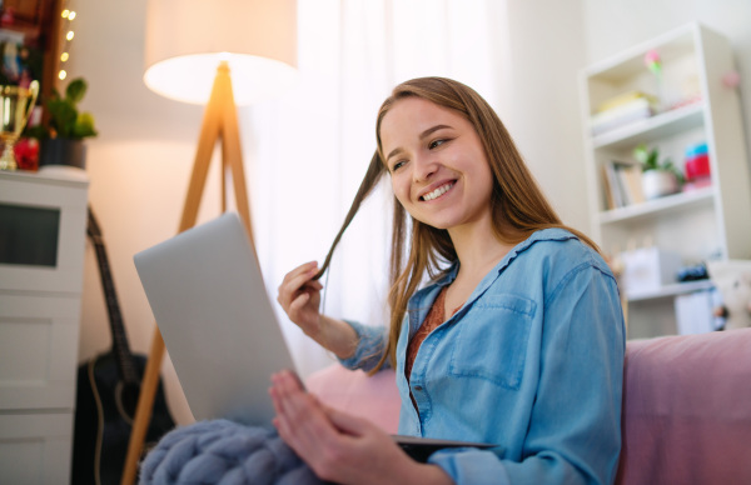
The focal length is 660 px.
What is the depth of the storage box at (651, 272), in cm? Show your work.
Edges: (621, 261), (681, 261)
Physical size ≈ 24.6 cm
Size in pixels = 681 − 621 = 60 px
Distance = focal length × physical size / size in pixels = 660 × 24.6 / 60 = 270.6 cm
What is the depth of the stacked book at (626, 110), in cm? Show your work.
Edges: (590, 121), (654, 99)
Physical size ≈ 29.5 cm
Size in pixels = √((654 − 590)² + (121 − 99)²) = 68 px
Distance = focal length × physical size / size in pixels = 660 × 29.5 / 68 = 286.3 cm
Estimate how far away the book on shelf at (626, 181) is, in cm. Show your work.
Edges: (611, 160), (618, 207)
Physical size ≈ 21.1 cm
Size in pixels = √((618 − 611)² + (207 − 160)²) = 48 px
Distance = focal length × physical size / size in pixels = 660 × 21.1 / 48 = 290.1 cm
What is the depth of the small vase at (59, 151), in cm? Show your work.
Edges: (39, 152), (86, 155)
Physical size ≈ 13.9 cm
Size in pixels = √((86 − 39)² + (155 − 152)²) = 47 px
Distance = focal length × physical size / size in pixels = 660 × 13.9 / 47 = 195.2 cm
